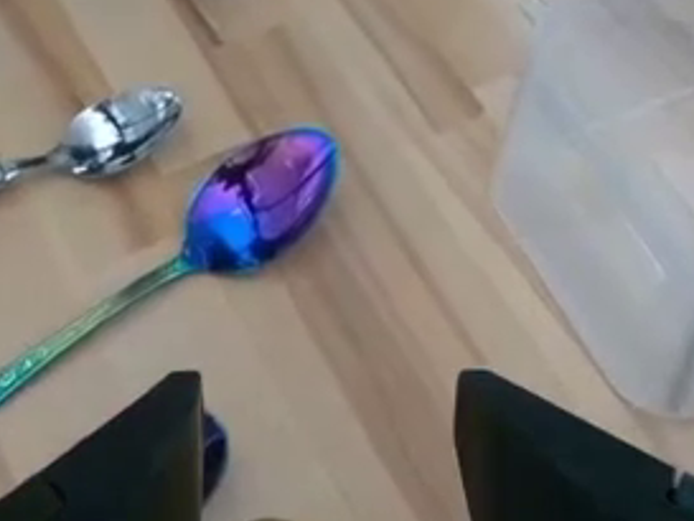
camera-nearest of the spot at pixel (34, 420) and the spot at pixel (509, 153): The spot at pixel (34, 420)
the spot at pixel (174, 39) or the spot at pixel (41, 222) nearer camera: The spot at pixel (41, 222)
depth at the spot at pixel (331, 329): 12in
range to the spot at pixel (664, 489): 3in
